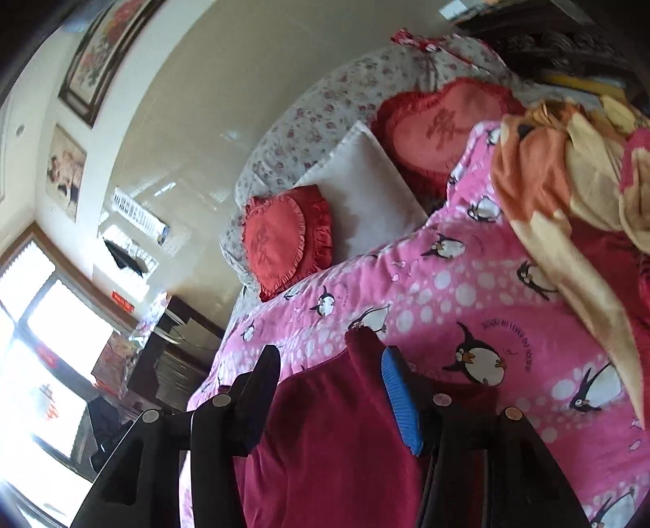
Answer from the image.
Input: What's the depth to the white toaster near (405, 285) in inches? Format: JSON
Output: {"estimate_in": null}
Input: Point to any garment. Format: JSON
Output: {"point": [325, 439]}
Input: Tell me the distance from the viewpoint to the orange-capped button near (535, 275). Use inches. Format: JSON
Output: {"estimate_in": null}
